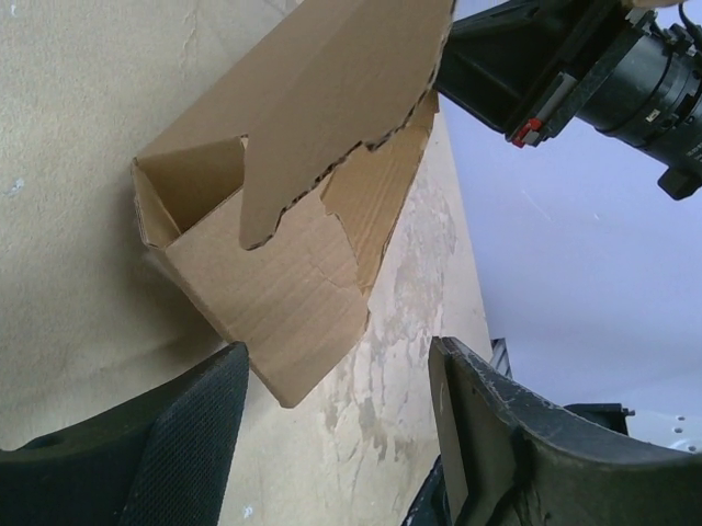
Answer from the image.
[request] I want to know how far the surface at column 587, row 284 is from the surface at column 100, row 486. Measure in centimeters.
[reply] 70.2
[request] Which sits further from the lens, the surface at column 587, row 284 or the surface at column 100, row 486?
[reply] surface at column 587, row 284
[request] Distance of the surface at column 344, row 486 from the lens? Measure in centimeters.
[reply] 27.4
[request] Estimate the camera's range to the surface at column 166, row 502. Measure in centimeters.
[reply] 8.3
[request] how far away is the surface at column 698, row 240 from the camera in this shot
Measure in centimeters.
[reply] 59.1
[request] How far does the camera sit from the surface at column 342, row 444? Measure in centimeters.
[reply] 28.0
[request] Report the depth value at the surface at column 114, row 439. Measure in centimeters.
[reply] 7.4
